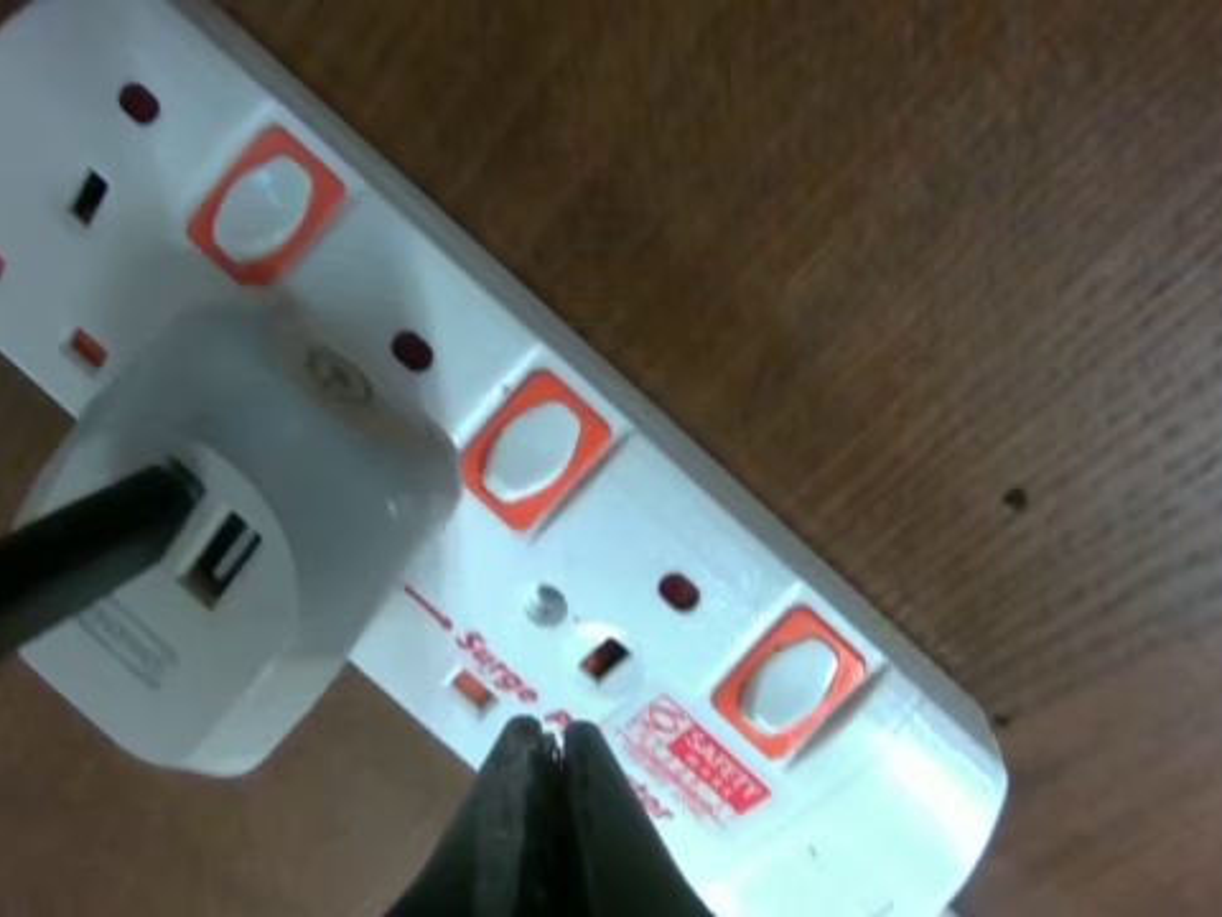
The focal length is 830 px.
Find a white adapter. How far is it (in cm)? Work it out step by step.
Position in the image: (202, 658)
Edges: (76, 704), (354, 369)
Size in pixels = sqrt((354 - 76)^2 + (704 - 369)^2) = 435 px
Real size ≈ 6.2 cm
Distance from the camera = focal length * real size / size in pixels = 830 * 6.2 / 435 = 11.8 cm
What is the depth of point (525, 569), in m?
0.133
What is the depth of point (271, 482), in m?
0.099
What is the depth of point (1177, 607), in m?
0.137
